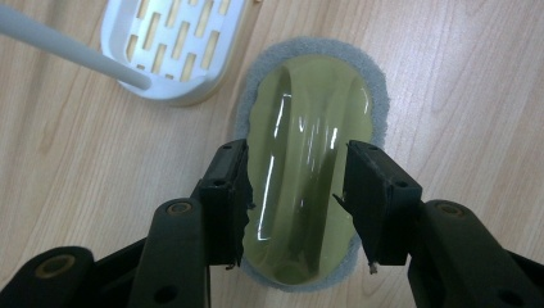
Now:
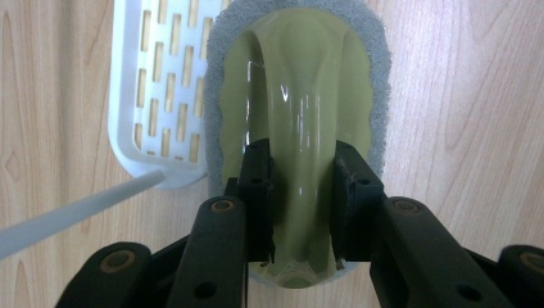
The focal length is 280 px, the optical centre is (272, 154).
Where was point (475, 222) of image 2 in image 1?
[452, 190]
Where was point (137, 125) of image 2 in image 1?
[133, 37]
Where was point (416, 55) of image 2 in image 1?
[414, 20]
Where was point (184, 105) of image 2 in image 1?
[186, 24]
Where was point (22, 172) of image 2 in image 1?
out of view
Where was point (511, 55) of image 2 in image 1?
[496, 34]
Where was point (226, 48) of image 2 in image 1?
moved
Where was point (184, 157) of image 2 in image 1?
[174, 76]
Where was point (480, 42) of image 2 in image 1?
[471, 18]
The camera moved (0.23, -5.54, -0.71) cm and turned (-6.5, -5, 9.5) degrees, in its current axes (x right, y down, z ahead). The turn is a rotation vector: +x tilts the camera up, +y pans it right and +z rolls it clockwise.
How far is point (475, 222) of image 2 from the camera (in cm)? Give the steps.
Same point in image 1: (452, 190)
Lens distortion: small
Without the rotation = (452, 190) rotated by (6.5, 5, -9.5) degrees = (489, 125)
Shift in y = 125 - 222 = -97 px
Pixels from centre = 125 - 154 = -29 px
Depth = (focal length * move down - pixels from centre * move ahead) / shift = (280 * (-5.54) - (-29) * (-0.71)) / (-97) = (-1551.2 - 20.59) / (-97) = -1571.79 / (-97) = 16.2 cm
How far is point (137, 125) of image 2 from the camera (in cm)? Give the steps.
Same point in image 1: (133, 37)
Lens distortion: small
Without the rotation = (133, 37) rotated by (6.5, 5, -9.5) degrees = (136, 27)
Shift in y = 27 - 125 = -98 px
Pixels from centre = 27 - 154 = -127 px
Depth = (focal length * move down - pixels from centre * move ahead) / shift = (280 * (-5.54) - (-127) * (-0.71)) / (-98) = (-1551.2 - 90.17) / (-98) = -1641.37 / (-98) = 16.7 cm
